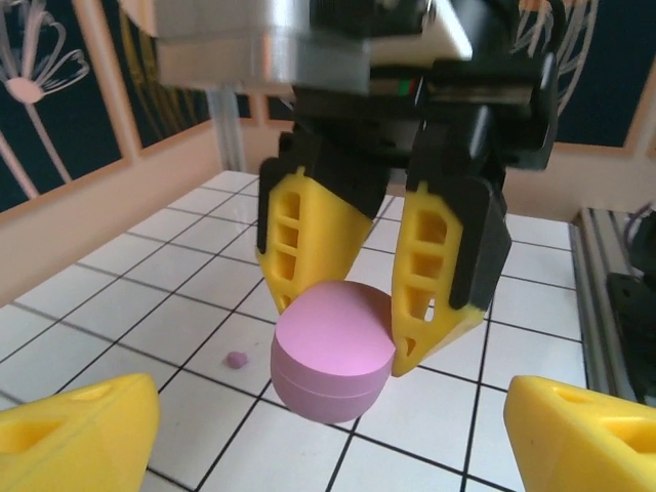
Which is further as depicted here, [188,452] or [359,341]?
[188,452]

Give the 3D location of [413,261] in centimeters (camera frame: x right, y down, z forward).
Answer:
(2.8, 0.4, 13.0)

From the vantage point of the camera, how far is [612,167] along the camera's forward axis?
26.26 inches

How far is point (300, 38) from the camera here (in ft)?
0.265

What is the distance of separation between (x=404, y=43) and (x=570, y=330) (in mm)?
465

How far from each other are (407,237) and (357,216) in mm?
53

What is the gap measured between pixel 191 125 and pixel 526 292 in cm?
69.3

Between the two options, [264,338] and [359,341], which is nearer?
[359,341]

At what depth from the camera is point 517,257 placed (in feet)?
1.945

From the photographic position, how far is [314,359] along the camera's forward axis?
12.1 cm

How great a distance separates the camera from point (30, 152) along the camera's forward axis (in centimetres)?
55.1

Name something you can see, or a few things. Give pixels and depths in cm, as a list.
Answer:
- case [333,354]: 12.5 cm

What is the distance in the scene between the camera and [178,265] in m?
0.609

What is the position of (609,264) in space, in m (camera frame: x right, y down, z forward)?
(0.401, 0.024, 0.569)

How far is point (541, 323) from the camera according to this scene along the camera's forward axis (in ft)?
1.566

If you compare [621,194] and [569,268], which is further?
[621,194]

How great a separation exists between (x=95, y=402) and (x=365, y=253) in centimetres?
55.4

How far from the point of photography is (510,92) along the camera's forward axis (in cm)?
11.6
